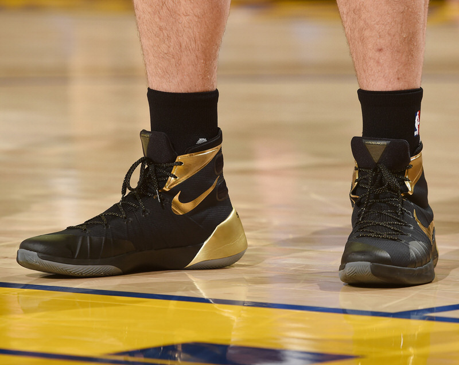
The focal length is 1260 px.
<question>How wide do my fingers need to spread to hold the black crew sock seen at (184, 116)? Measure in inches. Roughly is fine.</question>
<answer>~4 inches</answer>
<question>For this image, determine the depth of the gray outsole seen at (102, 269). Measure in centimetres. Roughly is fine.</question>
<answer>~178 centimetres</answer>
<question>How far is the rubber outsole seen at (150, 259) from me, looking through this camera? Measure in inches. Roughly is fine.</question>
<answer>~72 inches</answer>
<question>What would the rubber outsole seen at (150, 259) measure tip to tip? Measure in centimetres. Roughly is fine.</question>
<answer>~33 centimetres</answer>
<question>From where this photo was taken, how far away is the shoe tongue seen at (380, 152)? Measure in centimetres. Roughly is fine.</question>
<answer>~177 centimetres</answer>
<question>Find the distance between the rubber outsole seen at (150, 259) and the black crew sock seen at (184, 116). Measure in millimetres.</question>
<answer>~216 millimetres</answer>
